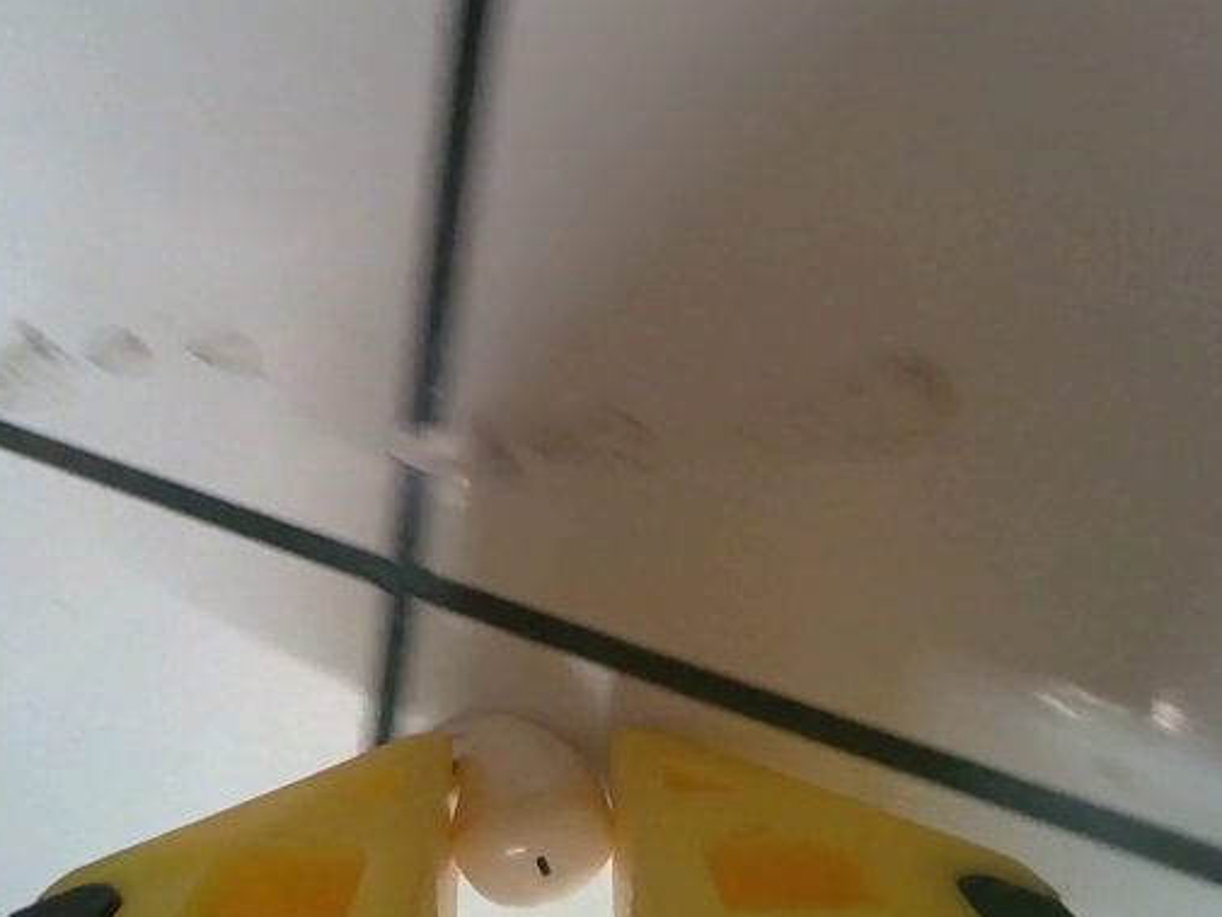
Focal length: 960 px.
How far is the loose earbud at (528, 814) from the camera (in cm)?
9.4
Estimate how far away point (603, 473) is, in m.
0.082
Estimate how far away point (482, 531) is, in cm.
8.9
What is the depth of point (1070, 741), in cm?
7.7
